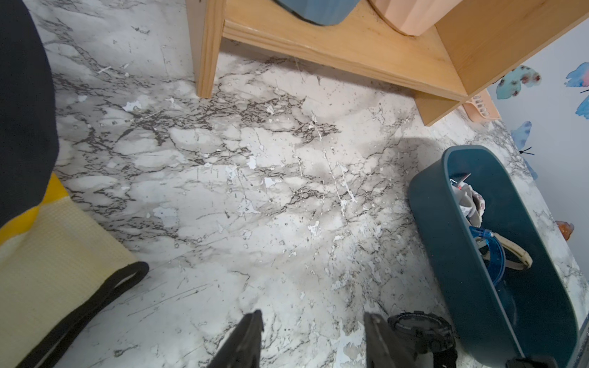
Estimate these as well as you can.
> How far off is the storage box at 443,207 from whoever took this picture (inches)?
It's roughly 9.8 in from the lens.
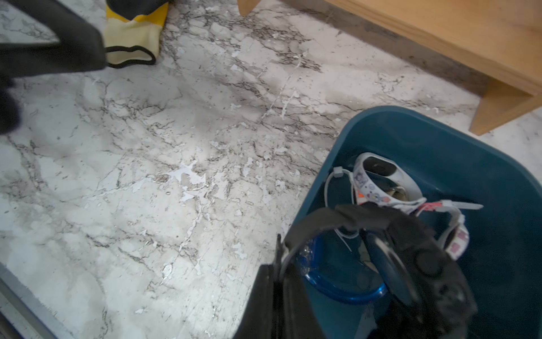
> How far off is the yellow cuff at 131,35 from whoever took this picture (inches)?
It's roughly 10.3 in from the lens.
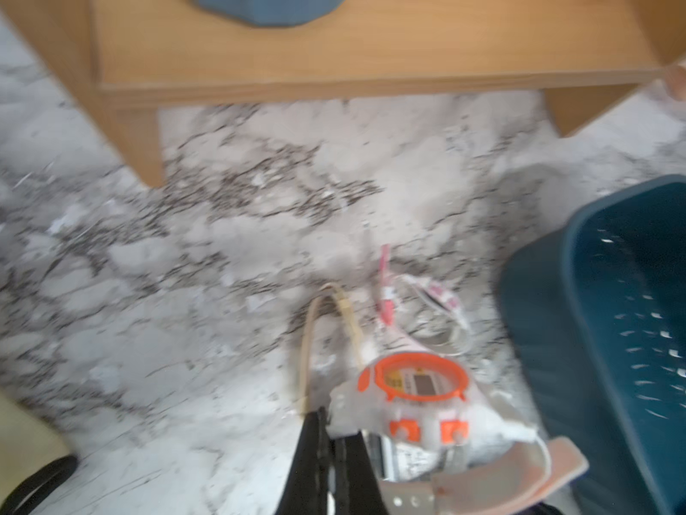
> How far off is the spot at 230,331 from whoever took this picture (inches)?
It's roughly 6.8 in from the lens.
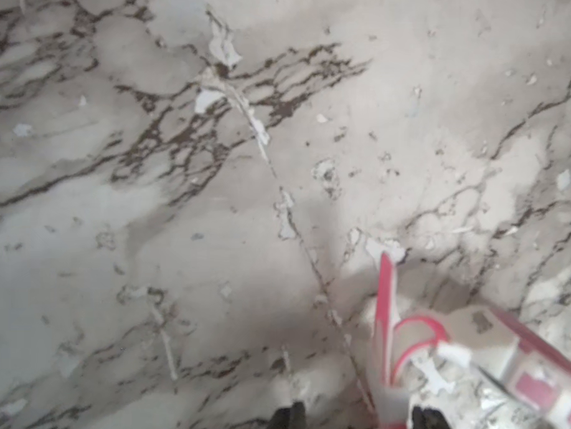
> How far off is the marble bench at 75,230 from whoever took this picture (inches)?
It's roughly 4.1 in from the lens.
